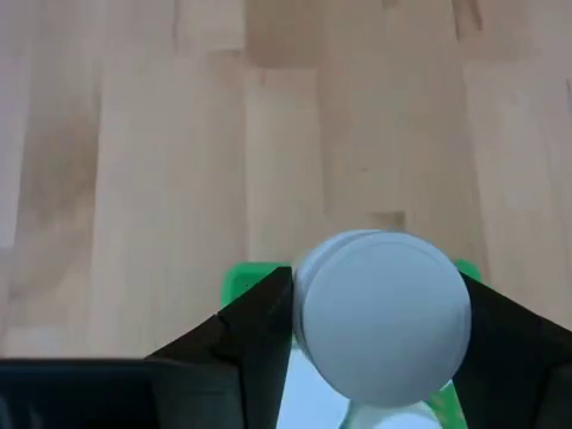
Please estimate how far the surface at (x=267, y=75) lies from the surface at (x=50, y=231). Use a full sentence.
The vector from the surface at (x=267, y=75) to the surface at (x=50, y=231) has a length of 16.2 centimeters.
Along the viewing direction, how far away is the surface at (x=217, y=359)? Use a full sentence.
The z-distance from the camera to the surface at (x=217, y=359) is 6.0 centimeters.
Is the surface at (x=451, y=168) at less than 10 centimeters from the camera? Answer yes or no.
no
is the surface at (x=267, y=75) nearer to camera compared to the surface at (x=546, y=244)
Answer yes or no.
no
